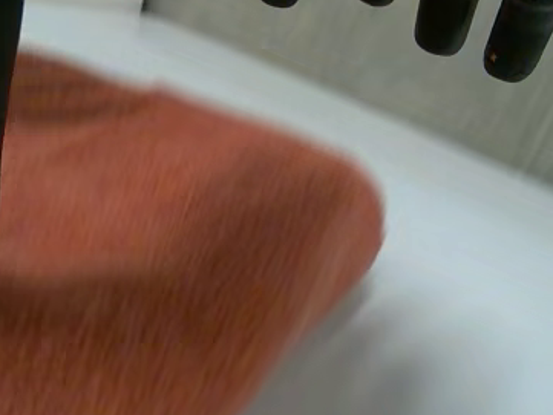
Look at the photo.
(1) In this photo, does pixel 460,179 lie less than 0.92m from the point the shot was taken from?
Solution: yes
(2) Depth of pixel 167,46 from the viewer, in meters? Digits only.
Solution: 0.664
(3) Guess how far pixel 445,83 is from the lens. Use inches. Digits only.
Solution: 24.3
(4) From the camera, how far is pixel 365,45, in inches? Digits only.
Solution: 26.3
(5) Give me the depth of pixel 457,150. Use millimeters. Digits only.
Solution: 610
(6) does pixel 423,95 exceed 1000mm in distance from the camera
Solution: no
